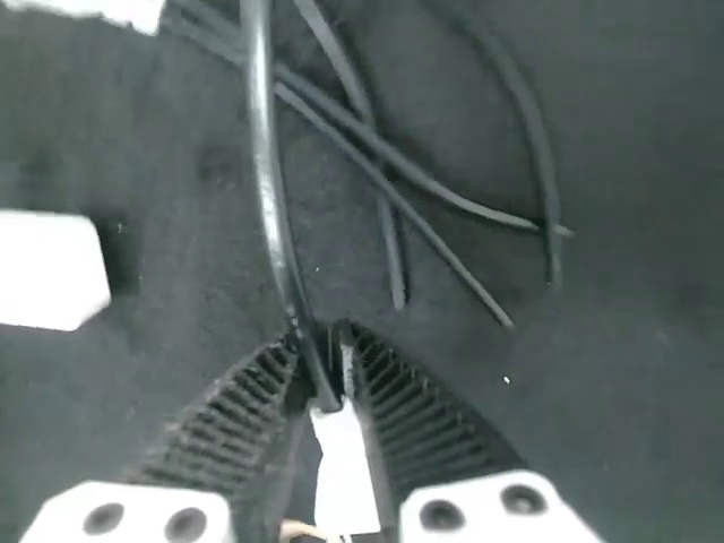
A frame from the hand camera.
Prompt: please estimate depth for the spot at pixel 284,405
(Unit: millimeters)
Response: 102 millimeters

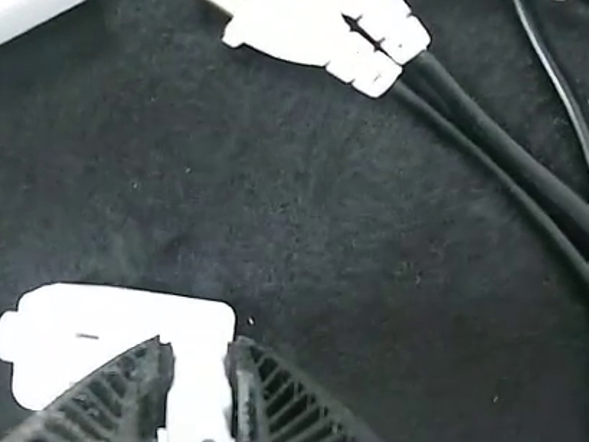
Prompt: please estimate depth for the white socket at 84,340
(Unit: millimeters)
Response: 145 millimeters

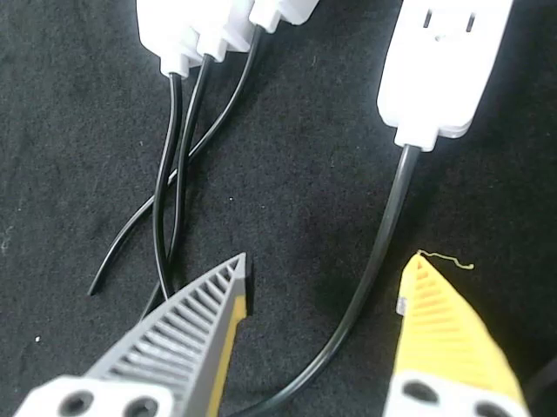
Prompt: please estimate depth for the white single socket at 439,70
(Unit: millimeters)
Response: 121 millimeters

